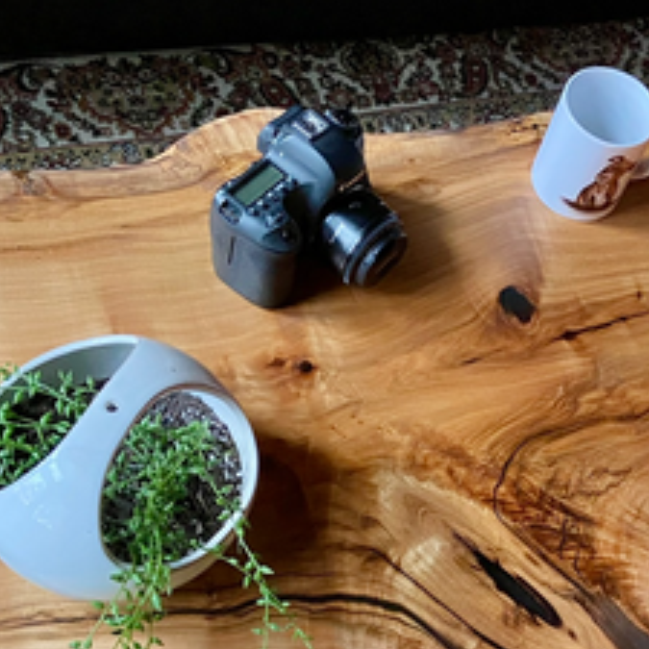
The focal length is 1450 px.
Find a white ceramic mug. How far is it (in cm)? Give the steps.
Position in the image: (601, 142)
Endpoints: (552, 209), (641, 85)
Span in the image = sqrt((641 - 552)^2 + (209 - 85)^2) = 153 px
True span ≈ 12.1 cm
Distance from the camera = focal length * true span / span in the image = 1450 * 12.1 / 153 = 114.7 cm
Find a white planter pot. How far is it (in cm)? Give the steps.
Position in the image: (85, 460)
Endpoints: (18, 572), (183, 353)
Span in the image = sqrt((183 - 18)^2 + (572 - 353)^2) = 274 px
True span ≈ 16.6 cm
Distance from the camera = focal length * true span / span in the image = 1450 * 16.6 / 274 = 87.8 cm
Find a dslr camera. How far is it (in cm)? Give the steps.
Position in the image: (304, 209)
Endpoints: (232, 287), (361, 128)
Span in the image = sqrt((361 - 232)^2 + (287 - 128)^2) = 205 px
True span ≈ 14.8 cm
Distance from the camera = focal length * true span / span in the image = 1450 * 14.8 / 205 = 104.7 cm
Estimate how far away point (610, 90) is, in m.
1.144
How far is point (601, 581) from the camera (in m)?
1.059
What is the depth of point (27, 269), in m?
1.064
